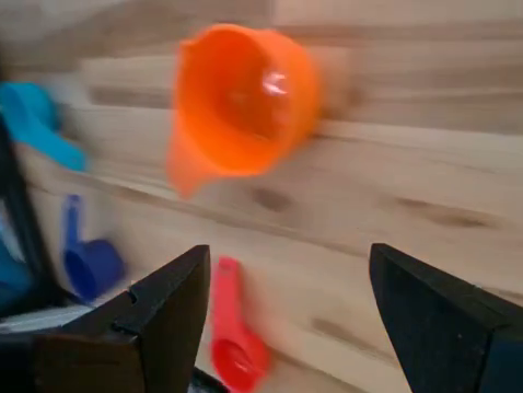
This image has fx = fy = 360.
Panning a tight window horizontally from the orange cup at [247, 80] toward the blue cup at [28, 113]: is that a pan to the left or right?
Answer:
left
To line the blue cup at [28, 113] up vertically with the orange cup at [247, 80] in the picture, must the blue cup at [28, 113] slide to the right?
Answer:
yes
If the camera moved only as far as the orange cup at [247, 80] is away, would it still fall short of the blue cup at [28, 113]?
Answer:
yes
